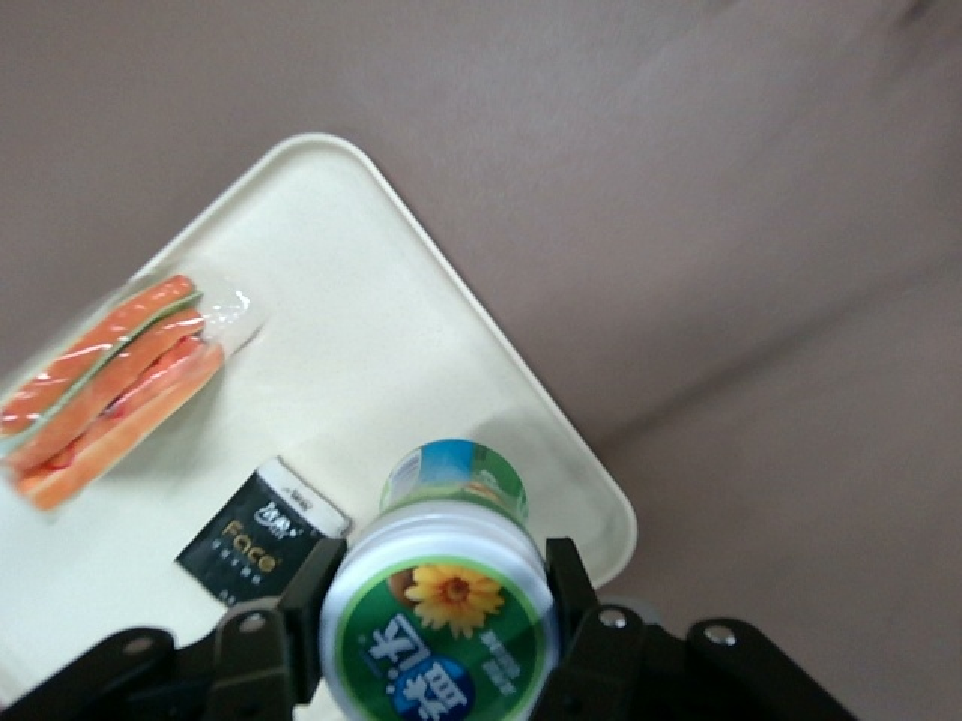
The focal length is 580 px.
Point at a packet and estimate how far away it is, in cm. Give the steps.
Location: (262, 538)
Edges: (215, 596), (312, 488)
Apparent size = sqrt((312 - 215)^2 + (596 - 488)^2) = 145 px
Real size: about 7.5 cm
Depth = focal length * real size / apparent size = 580 * 7.5 / 145 = 30.0 cm
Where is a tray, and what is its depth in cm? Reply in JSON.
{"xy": [390, 316], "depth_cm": 28.9}
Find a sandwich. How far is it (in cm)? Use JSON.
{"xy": [105, 391], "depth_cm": 24.0}
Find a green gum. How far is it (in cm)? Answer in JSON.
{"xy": [444, 600], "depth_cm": 12.2}
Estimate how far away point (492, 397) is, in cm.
29.2
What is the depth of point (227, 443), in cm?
31.1
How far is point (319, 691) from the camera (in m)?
0.335
